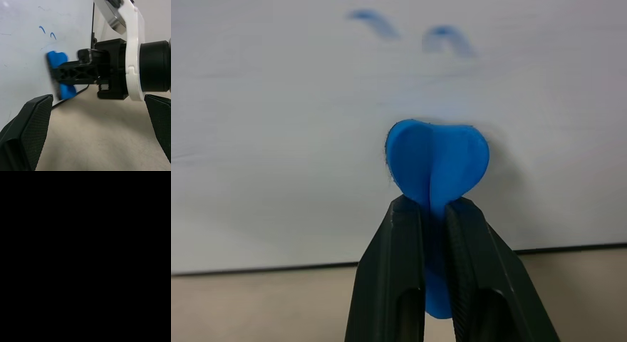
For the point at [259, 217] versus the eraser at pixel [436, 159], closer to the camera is the eraser at pixel [436, 159].
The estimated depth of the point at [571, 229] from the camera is 12.6 centimeters.
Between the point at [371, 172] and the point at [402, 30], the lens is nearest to the point at [402, 30].
